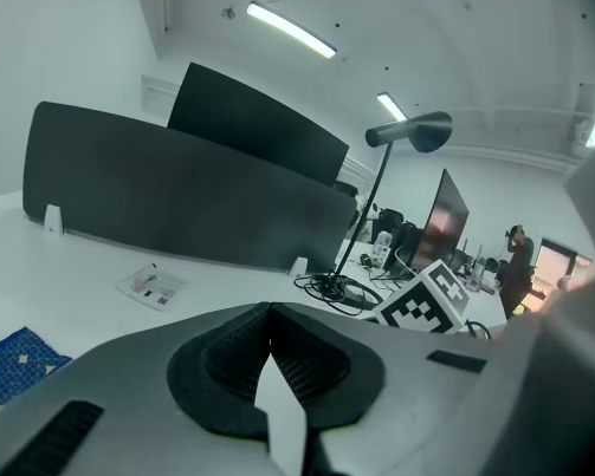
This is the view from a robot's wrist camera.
Looking at the dark desk divider seen at (185,197) and the white sachet seen at (152,286), what sits nearer the lens is the white sachet.
Point (295,292) lies at roughly 41 cm from the camera.
Depth comparison of point (209,233) and point (367,83): the farther is point (367,83).
Point (368,76) lies at a distance from the white sachet seen at (152,286) of about 384 cm.
Point (172,161) and the dark desk divider seen at (185,197) sit about 7 cm from each other.
